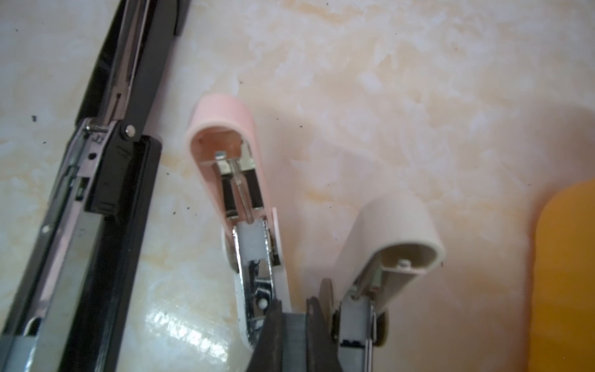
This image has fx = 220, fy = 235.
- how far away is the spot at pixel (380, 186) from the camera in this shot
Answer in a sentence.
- The photo places the spot at pixel (380, 186) at a depth of 0.135 m.
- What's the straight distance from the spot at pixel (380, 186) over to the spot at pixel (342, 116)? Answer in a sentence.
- The segment joining the spot at pixel (380, 186) and the spot at pixel (342, 116) has a length of 0.049 m.
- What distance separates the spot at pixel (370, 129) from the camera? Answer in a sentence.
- The spot at pixel (370, 129) sits 0.144 m from the camera.
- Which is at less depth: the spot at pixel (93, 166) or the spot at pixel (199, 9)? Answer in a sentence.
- From the camera's viewpoint, the closer of the spot at pixel (93, 166) and the spot at pixel (199, 9) is the spot at pixel (93, 166).
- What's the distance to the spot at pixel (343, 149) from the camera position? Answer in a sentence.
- The spot at pixel (343, 149) is at a depth of 0.139 m.
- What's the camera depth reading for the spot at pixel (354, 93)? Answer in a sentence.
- The depth at the spot at pixel (354, 93) is 0.149 m.
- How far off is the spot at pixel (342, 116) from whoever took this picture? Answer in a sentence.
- The depth at the spot at pixel (342, 116) is 0.145 m.
